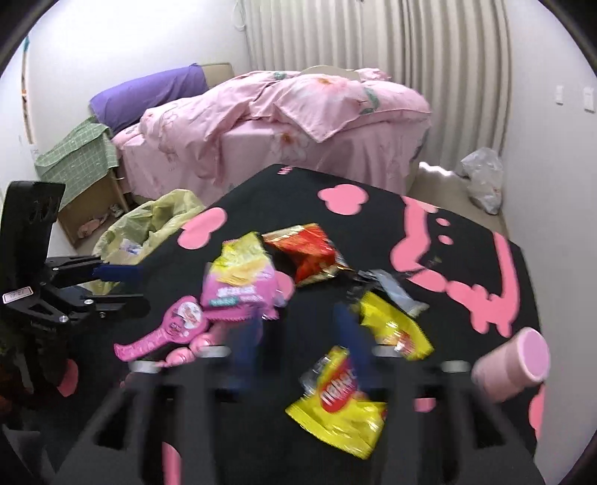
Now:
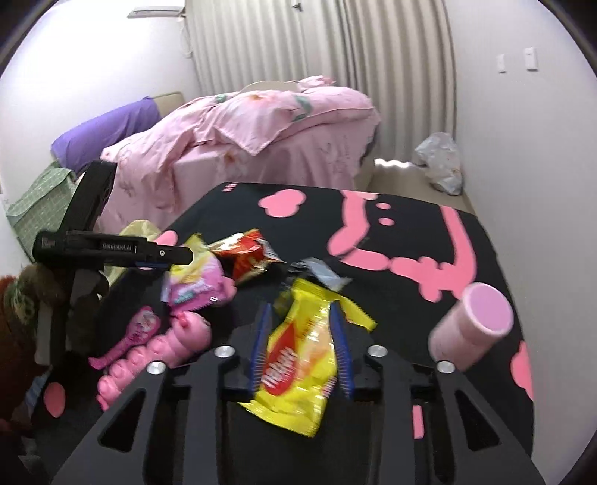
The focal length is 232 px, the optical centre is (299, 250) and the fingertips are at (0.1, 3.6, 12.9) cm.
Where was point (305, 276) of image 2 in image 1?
[372, 288]
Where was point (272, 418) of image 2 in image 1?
[325, 436]
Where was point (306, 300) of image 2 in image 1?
[374, 316]
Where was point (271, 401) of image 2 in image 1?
[325, 419]
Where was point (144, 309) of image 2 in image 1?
[187, 300]
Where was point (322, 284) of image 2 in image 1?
[392, 302]
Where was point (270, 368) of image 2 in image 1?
[330, 384]
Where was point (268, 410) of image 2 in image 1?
[322, 427]
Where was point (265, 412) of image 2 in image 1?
[319, 429]
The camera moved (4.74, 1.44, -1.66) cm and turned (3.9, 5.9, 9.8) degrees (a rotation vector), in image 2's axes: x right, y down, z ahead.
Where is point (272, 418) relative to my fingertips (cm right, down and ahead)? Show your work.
In image 1: (325, 436)
Lens distortion: too large to triangulate
Depth by eye ≈ 13.0 cm
Right of the camera ≈ -1.9 cm
Down from the camera ≈ 11.7 cm
Offset = (right, down, depth) - fingertips = (-1.9, 11.7, 13.0) - (0.1, 3.6, 12.9) = (-2.0, 8.1, 0.1) cm
Is that point where the fingertips would close? no
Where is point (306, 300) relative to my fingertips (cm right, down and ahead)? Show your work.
In image 1: (374, 316)
Lens distortion: too large to triangulate
Depth by eye ≈ 19.6 cm
Right of the camera = (x - centre x) · depth / focal length = (306 - 299) · 19.6 / 232 = 0.6 cm
Down from the camera = (y - centre y) · depth / focal length = (300 - 250) · 19.6 / 232 = 4.2 cm
Offset = (right, down, depth) - fingertips = (0.6, 4.2, 19.6) - (0.1, 3.6, 12.9) = (0.5, 0.6, 6.7) cm
Is that point where the fingertips would close? no
